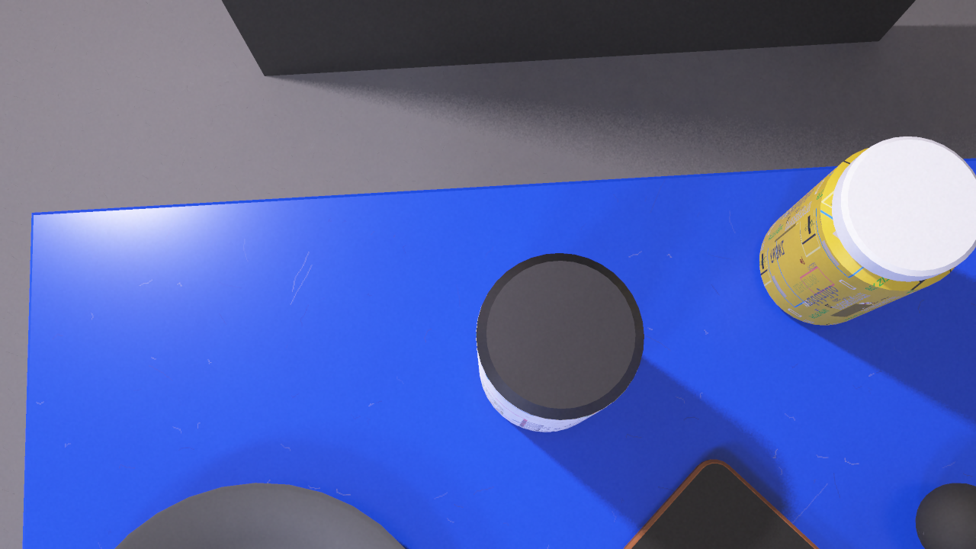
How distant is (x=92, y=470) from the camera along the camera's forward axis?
50.8 centimetres

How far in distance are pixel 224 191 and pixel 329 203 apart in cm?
70.3

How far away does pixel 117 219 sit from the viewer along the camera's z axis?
0.533m

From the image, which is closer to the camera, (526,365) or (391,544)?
(526,365)

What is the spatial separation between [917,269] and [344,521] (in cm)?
27.7

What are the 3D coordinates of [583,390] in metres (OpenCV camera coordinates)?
(0.037, 0.044, 0.394)

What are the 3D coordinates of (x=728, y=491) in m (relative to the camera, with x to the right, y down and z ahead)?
(0.117, 0.105, 0.497)

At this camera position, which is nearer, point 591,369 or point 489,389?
point 591,369

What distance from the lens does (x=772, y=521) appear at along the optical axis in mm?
495

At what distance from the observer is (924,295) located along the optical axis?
524mm

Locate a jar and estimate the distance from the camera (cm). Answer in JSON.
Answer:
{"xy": [871, 232], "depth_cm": 40.3}

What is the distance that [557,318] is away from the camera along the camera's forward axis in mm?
399

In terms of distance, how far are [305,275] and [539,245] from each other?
0.122 m

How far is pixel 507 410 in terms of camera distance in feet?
1.466

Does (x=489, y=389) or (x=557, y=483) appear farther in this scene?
(x=557, y=483)

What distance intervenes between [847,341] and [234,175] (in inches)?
33.31

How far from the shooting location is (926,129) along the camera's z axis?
3.968ft

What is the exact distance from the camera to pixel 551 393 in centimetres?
39.3
